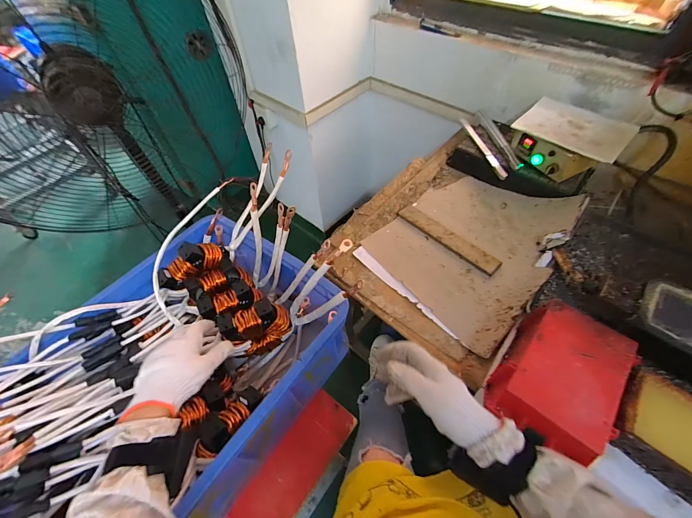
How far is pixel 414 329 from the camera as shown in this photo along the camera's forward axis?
683 millimetres

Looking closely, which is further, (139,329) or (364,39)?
(364,39)

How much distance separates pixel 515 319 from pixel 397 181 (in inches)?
20.28

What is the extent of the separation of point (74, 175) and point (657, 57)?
3071mm

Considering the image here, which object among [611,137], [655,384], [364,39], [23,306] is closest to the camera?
[655,384]

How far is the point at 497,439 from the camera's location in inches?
12.57

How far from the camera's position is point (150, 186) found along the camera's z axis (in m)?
1.13

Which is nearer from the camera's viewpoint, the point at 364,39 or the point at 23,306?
the point at 364,39

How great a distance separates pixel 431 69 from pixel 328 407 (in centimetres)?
119.6

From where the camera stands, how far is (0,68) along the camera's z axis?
1633 mm

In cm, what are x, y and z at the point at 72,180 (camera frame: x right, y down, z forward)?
(-197.5, -56.7, 216.8)

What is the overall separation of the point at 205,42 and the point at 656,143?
1.71m

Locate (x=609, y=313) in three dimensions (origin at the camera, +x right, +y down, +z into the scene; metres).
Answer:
(0.511, 0.105, 0.579)

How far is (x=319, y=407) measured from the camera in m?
0.63

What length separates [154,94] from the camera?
4.777ft

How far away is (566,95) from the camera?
0.91 m

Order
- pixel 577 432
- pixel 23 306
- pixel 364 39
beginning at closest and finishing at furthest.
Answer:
pixel 577 432, pixel 364 39, pixel 23 306

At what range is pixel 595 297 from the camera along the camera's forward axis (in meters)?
0.61

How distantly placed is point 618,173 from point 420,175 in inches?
22.91

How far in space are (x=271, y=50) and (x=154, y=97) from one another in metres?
0.79

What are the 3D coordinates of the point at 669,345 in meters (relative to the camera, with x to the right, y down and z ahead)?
(0.595, 0.159, 0.547)

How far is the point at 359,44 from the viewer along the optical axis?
1198 mm

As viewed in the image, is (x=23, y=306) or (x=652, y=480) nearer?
(x=652, y=480)
